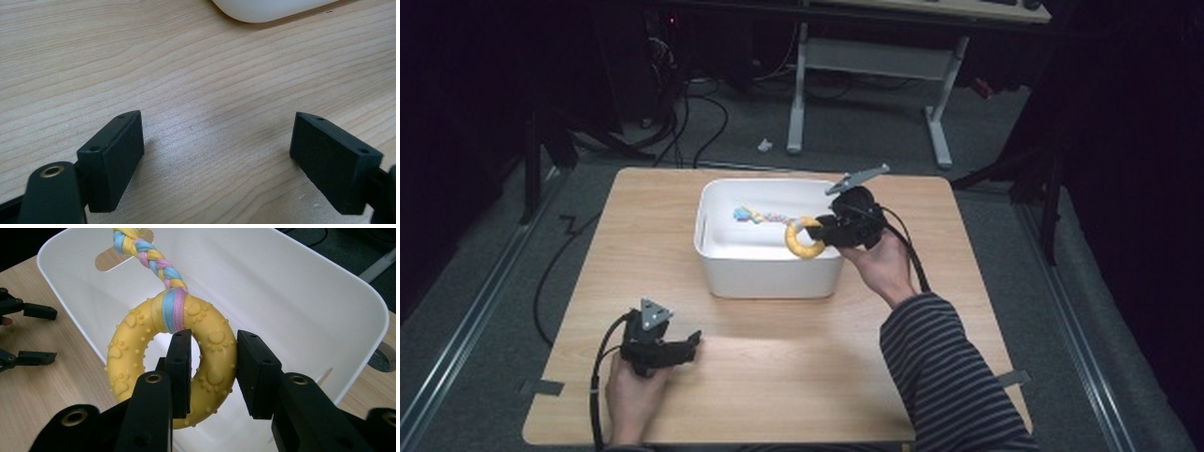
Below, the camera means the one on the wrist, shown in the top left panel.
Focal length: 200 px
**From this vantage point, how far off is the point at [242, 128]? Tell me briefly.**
The z-distance from the camera to the point at [242, 128] is 0.119 m.

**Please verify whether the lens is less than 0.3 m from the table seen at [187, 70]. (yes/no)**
yes

